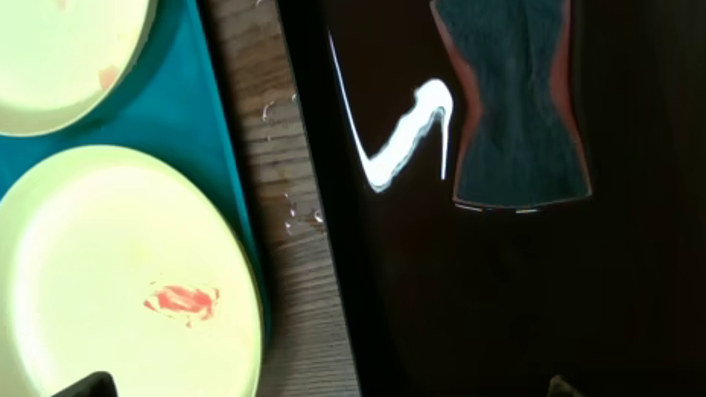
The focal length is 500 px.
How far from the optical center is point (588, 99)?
211mm

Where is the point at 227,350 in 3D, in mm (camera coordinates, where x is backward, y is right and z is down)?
(-252, -66, 80)

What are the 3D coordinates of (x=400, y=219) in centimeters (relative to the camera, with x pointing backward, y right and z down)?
(-23.5, 2.2, 1.0)

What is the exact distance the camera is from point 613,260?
8.49 inches

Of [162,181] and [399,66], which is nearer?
[399,66]

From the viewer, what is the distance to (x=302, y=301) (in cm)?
25.5

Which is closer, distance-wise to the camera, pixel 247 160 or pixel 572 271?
pixel 572 271

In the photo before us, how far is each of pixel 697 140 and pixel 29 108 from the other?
0.33 m

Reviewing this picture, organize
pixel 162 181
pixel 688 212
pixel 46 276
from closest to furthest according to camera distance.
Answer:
pixel 688 212
pixel 162 181
pixel 46 276

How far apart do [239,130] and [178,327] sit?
0.11 m

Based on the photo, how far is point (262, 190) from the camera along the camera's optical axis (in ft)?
0.83

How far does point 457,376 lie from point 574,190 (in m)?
0.10

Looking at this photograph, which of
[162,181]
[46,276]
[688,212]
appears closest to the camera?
[688,212]

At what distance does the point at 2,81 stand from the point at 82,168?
0.08m

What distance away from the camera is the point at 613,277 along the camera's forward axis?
0.710 ft

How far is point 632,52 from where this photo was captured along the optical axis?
206mm

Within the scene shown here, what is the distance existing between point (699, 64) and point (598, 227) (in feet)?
0.24

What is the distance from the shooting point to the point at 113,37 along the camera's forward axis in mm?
253

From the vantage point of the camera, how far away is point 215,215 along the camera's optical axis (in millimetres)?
241

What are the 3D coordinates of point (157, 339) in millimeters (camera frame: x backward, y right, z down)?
(-265, -108, 78)

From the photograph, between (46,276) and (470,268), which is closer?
(470,268)

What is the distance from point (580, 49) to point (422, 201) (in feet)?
0.30

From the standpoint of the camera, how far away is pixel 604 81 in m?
0.21
